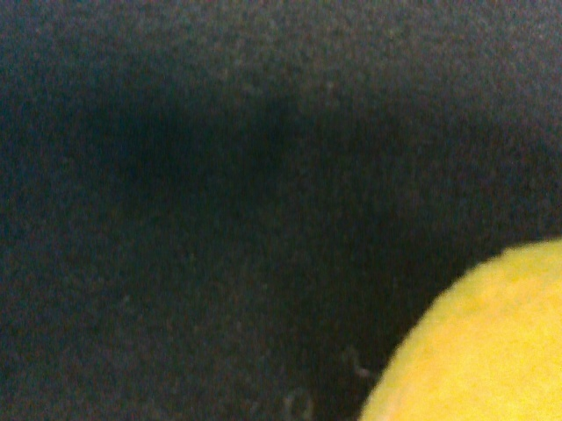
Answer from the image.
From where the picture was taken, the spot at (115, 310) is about 79 mm away.
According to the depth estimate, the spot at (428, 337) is 50 mm from the camera.
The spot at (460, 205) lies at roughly 78 mm from the camera.
